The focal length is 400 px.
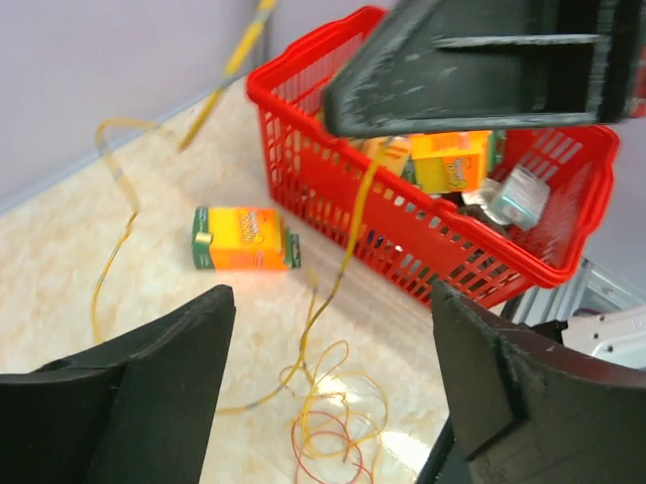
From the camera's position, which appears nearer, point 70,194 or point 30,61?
point 30,61

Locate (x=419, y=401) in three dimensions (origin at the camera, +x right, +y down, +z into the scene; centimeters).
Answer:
(12.8, 22.3, 54.9)

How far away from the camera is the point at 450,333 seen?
12.2 cm

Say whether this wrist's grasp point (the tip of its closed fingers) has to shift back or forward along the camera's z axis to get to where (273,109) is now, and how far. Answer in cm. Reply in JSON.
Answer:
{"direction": "forward", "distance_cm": 33.7}

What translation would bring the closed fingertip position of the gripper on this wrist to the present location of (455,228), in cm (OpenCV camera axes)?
(14.0, -3.5, 28.5)

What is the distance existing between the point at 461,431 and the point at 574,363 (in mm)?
50

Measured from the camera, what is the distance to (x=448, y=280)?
0.54m

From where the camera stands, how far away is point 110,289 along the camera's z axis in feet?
1.84

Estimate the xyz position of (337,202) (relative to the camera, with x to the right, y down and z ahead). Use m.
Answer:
(0.014, -0.058, 0.564)

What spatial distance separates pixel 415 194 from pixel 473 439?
36.1 cm

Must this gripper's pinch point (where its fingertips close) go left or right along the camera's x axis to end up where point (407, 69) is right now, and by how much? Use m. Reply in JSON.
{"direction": "right", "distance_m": 0.020}

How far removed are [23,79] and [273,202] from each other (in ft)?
1.28

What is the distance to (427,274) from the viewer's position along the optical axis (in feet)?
1.83

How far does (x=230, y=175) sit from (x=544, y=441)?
0.70 meters

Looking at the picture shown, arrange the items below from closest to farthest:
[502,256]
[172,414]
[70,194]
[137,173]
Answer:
[172,414] → [502,256] → [70,194] → [137,173]

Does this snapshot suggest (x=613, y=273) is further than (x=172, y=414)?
Yes

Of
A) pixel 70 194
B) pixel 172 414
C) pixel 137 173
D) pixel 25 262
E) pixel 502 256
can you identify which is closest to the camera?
pixel 172 414

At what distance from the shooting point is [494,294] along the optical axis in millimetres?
497

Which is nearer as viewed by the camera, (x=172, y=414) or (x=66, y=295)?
(x=172, y=414)

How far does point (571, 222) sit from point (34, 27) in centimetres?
72.7

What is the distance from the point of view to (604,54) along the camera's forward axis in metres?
0.11

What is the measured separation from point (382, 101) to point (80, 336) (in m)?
0.56

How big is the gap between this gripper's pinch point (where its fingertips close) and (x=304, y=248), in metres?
0.51

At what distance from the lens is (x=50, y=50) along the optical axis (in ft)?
1.77

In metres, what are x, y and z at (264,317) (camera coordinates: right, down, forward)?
(-0.093, 0.109, 0.580)

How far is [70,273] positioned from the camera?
56.5 cm

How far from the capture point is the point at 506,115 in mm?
117
